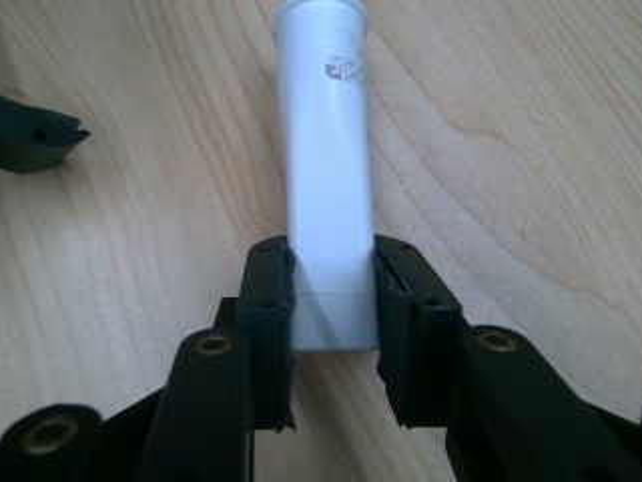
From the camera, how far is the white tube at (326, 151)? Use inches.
approximately 3 inches

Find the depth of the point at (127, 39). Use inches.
approximately 5 inches

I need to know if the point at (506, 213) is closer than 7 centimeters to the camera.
no

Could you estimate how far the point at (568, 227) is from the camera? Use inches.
approximately 5 inches

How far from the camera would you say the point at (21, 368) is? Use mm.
approximately 104 millimeters

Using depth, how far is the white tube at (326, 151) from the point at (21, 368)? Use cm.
approximately 9 centimeters

